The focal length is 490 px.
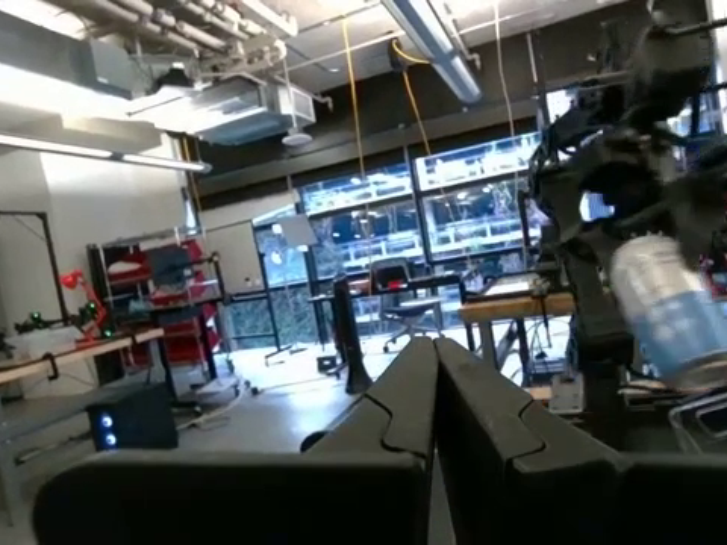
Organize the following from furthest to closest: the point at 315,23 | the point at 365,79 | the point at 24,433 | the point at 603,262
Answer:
the point at 365,79 → the point at 315,23 → the point at 24,433 → the point at 603,262

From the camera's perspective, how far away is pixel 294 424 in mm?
3228

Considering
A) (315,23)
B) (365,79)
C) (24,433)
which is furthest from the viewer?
(365,79)

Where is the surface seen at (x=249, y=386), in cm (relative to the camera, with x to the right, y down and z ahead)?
(-96.0, 96.6, 418.7)

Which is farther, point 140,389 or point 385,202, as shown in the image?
point 385,202

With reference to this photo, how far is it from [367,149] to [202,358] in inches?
102.74

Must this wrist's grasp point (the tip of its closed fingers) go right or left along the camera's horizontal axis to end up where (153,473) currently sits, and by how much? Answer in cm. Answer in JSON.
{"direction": "left", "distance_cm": 3.1}

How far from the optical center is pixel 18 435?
2.85m

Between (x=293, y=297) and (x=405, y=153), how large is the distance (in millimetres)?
1872

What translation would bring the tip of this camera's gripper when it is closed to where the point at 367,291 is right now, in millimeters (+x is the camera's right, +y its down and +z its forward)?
(18, 128, 3726)

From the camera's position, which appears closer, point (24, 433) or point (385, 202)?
point (24, 433)

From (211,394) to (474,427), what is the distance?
13.673 feet

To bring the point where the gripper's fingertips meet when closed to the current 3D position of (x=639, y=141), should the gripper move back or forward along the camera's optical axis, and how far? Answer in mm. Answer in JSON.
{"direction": "forward", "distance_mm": 336}

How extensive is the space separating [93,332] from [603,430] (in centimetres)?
344.3

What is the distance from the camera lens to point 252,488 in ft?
0.12

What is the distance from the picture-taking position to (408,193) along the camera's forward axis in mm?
4981

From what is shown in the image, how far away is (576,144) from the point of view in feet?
2.04

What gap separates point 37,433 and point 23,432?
1.007ft

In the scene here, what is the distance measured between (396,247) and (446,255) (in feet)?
1.69

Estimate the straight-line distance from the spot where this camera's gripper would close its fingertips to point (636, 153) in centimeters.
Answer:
41.7

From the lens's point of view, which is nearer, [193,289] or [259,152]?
[193,289]

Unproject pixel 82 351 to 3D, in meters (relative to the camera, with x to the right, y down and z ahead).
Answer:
(-1.656, 0.470, 2.968)

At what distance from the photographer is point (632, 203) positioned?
0.45 m

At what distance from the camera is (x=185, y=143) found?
18.130 feet

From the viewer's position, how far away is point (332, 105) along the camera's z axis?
5244 mm

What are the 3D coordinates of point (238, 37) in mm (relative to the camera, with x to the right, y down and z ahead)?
(-1002, -1898, 4006)

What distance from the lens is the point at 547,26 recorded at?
4.55 meters
